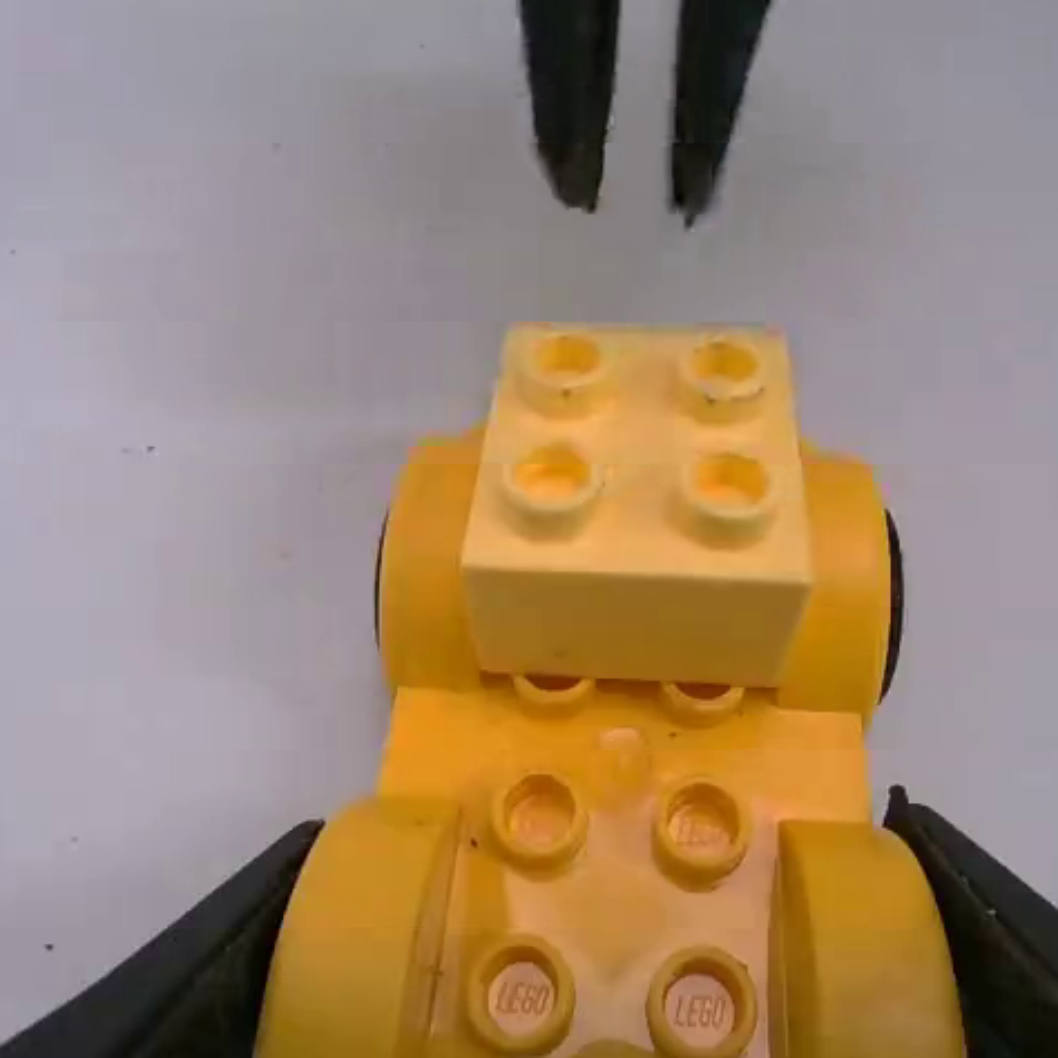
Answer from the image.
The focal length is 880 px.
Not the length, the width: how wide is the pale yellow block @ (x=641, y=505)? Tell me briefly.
Somewhere near 32 mm.
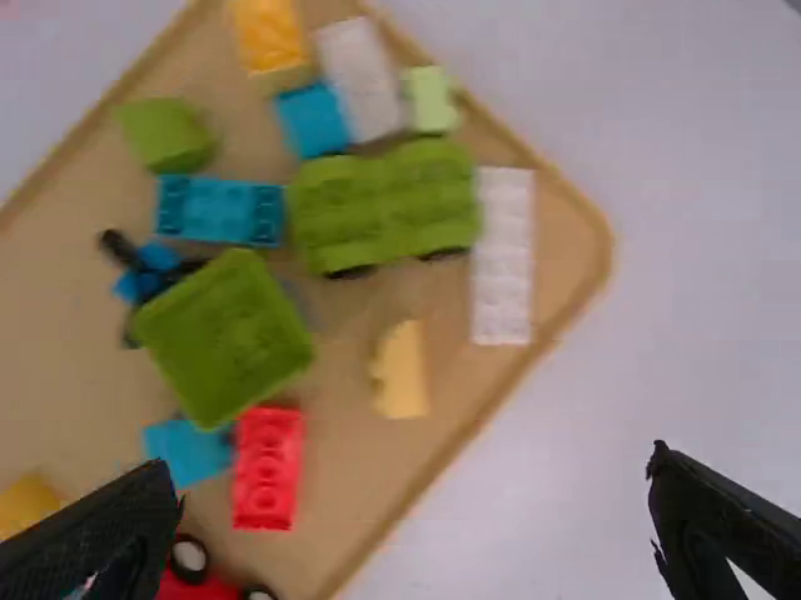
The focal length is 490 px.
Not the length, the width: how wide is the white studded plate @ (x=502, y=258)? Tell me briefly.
Somewhere near 34 mm.
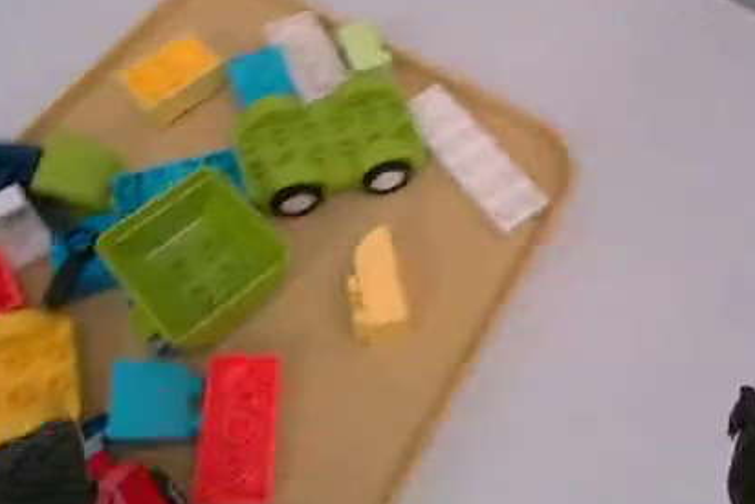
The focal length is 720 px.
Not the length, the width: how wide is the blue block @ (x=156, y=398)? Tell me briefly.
Somewhere near 37 mm.
